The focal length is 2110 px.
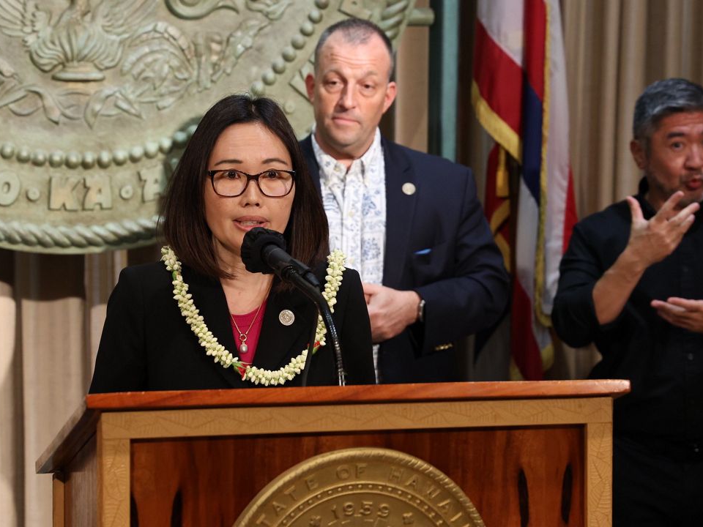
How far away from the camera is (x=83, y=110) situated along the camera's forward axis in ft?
21.8

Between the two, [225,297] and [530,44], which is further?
[530,44]

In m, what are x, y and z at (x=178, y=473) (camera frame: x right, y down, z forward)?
(-0.25, 0.30, 3.00)

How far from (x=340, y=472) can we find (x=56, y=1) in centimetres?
391

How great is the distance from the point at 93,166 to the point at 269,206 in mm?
2361

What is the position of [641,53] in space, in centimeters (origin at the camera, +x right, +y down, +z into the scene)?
(104, -76, 762)

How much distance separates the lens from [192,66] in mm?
6774

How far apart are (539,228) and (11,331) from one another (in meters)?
1.78

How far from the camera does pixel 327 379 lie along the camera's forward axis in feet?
13.9

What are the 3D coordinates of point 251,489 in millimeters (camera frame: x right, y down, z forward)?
(-144, 325, 3033)

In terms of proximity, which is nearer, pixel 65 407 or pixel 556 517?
pixel 556 517

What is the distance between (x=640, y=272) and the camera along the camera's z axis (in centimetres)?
602

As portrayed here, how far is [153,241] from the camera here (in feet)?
22.2

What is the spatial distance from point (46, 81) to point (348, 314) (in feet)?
7.80

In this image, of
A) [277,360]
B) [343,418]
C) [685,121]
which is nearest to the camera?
[343,418]

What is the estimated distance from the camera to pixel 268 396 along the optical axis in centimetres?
300

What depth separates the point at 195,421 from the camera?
9.83 ft

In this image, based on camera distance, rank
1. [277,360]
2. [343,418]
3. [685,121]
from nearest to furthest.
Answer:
[343,418] < [277,360] < [685,121]

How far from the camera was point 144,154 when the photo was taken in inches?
263

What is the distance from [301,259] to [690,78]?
344 cm

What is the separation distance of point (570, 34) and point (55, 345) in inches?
84.9

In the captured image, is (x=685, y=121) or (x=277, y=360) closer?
(x=277, y=360)

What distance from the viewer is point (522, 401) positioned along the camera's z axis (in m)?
3.16
